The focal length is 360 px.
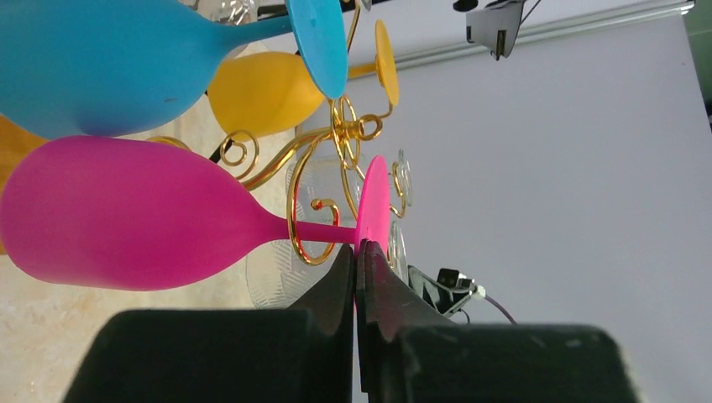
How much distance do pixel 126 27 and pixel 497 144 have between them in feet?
2.776

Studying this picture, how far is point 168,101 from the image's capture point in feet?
0.617

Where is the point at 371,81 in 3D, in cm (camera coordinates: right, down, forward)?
(2.6, -33.0, 99.3)

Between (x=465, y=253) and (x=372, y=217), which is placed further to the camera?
(x=465, y=253)

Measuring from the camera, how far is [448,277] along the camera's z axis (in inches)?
23.54

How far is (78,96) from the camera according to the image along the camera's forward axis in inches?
6.83

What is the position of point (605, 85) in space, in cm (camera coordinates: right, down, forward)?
(56.9, -27.2, 83.8)

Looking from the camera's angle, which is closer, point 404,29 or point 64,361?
point 64,361

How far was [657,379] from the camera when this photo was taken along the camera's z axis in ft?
2.411

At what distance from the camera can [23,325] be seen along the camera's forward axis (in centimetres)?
32.9

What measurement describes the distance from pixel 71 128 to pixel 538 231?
863 millimetres

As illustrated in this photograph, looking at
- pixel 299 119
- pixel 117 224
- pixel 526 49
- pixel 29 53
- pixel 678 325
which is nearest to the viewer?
pixel 117 224

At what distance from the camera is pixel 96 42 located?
6.46 inches

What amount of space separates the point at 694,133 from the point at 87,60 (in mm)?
1049

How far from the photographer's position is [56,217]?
0.140 meters

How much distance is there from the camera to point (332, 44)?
0.182 meters

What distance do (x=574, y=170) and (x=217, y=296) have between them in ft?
2.615
